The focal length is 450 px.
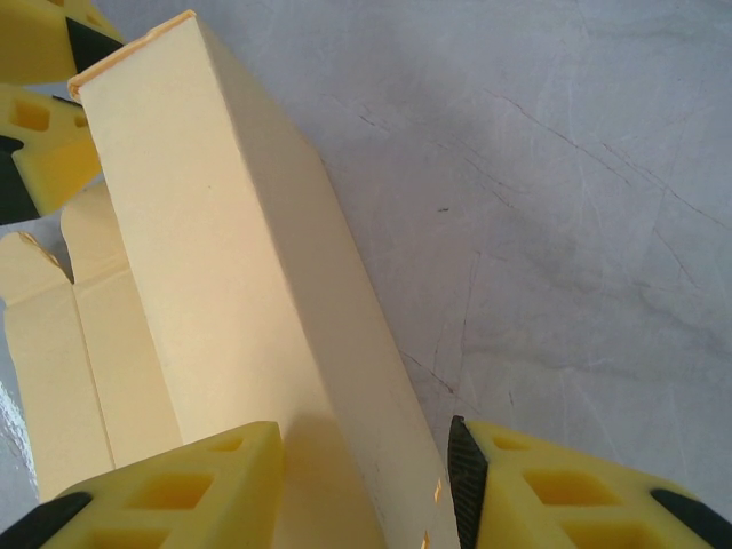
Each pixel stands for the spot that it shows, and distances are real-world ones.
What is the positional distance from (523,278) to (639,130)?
77 millimetres

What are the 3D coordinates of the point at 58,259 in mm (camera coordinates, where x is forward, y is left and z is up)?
(230, 156, 9)

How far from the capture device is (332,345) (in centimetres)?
11.0

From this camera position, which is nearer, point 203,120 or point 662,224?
point 203,120

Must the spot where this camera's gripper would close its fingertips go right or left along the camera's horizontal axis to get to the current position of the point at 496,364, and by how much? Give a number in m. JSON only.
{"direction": "right", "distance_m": 0.053}

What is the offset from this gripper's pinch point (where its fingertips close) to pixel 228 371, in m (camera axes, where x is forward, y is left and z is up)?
(0.008, 0.031, 0.014)

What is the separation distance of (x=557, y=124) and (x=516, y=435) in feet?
0.503

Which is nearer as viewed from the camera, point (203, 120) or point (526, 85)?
point (203, 120)

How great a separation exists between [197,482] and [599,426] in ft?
0.509

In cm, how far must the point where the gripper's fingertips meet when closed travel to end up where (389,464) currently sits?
2.2

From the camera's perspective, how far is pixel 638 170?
0.179 m

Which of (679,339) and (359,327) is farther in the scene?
(679,339)

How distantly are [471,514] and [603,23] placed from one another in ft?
0.677

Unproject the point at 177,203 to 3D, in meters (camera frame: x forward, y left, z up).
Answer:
(0.109, 0.044, 0.018)

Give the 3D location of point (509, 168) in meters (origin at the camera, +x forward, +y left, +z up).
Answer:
(0.191, -0.063, 0.046)

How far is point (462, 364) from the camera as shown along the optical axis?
0.184 m

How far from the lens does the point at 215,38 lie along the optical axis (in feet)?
0.398

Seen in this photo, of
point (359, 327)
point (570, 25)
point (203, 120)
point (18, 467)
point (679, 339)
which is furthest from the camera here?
point (18, 467)

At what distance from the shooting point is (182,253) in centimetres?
10.7

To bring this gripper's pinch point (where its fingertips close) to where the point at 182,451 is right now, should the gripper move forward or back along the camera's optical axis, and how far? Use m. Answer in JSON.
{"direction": "back", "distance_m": 0.017}

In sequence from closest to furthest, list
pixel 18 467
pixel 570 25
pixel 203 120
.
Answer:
pixel 203 120
pixel 570 25
pixel 18 467

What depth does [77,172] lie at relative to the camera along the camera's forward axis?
0.503 ft

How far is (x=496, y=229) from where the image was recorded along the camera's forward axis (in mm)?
189

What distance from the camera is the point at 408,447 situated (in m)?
0.138

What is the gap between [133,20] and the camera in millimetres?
249

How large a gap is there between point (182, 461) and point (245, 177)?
6.2 cm
